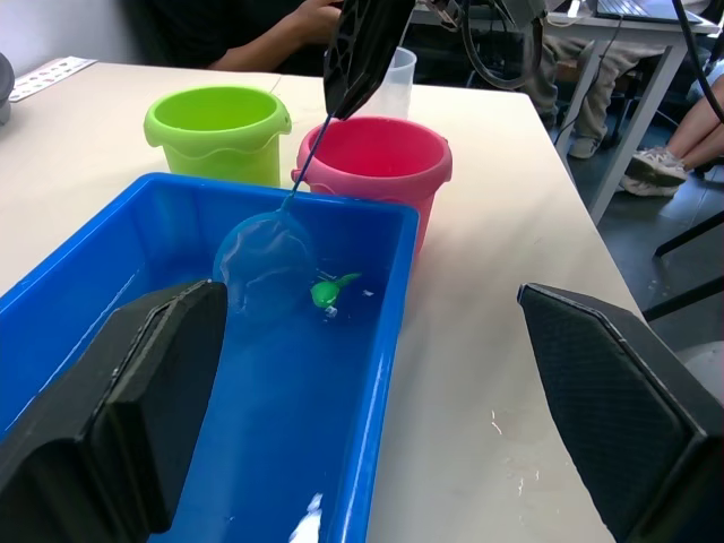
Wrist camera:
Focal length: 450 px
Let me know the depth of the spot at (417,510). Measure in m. 0.214m.
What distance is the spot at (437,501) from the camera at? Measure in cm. 21.8cm.
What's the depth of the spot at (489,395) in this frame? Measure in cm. 26.8cm.
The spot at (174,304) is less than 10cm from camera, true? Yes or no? Yes.
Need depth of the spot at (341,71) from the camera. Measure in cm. 23.9cm.
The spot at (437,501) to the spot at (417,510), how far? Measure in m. 0.011m.
